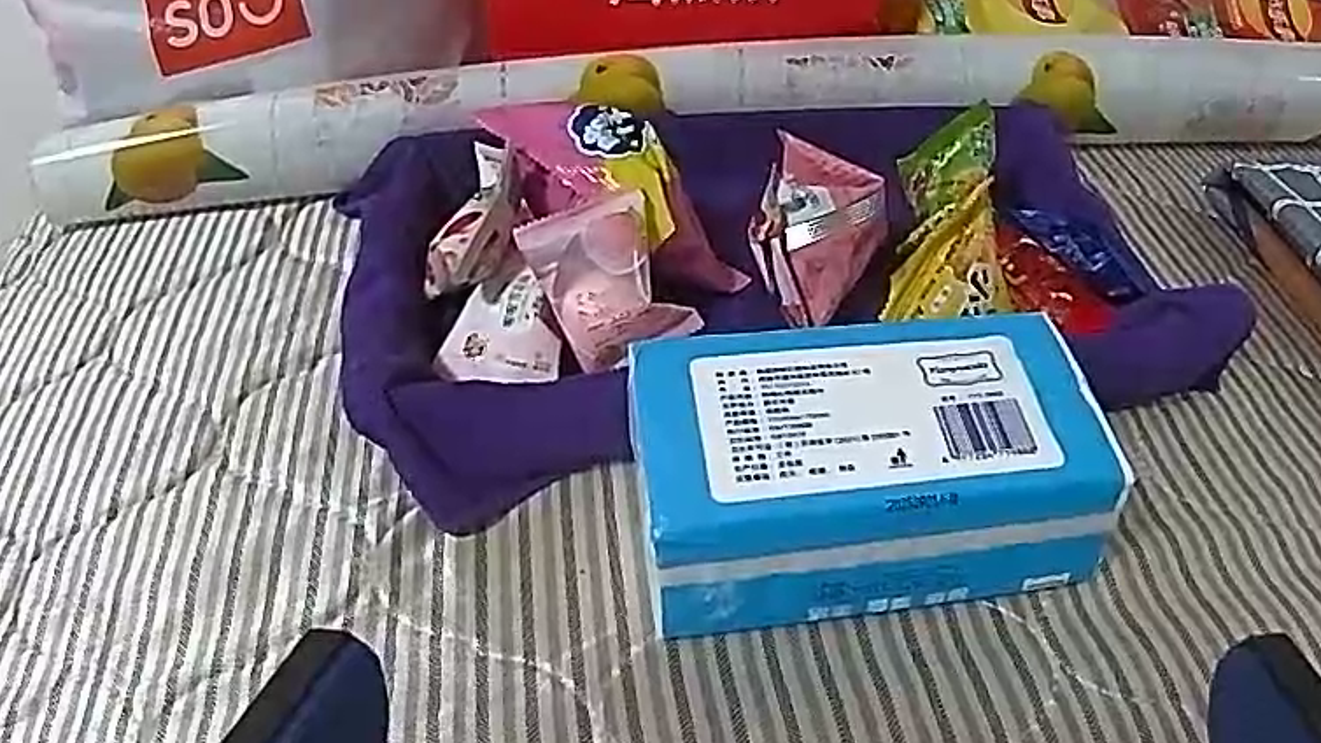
the blue tissue box breadth ... 9.9 centimetres.
length estimate for the blue tissue box ... 15.5 centimetres.
depth reading for the purple cloth tray ... 37.5 centimetres.
